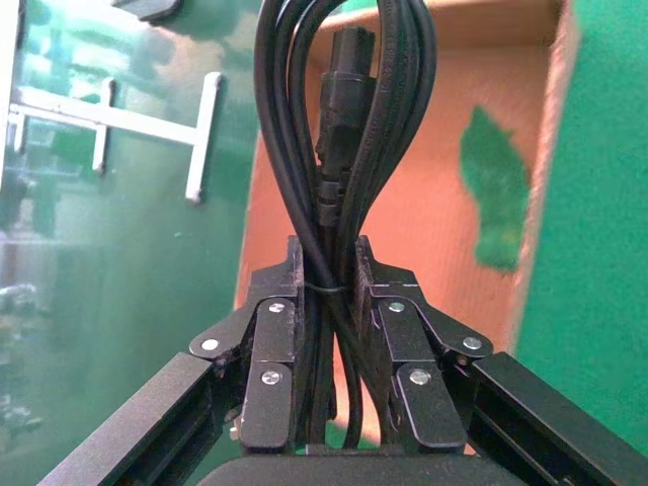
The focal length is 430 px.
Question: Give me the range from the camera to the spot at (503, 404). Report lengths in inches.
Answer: 3.8

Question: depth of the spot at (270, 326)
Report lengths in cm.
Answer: 10.7

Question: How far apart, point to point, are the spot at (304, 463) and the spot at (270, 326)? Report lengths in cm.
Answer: 4.3

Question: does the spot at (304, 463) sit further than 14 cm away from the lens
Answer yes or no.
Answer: No

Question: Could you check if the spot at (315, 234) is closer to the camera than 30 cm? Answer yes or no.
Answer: Yes

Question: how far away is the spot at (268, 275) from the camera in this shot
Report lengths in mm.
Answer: 134

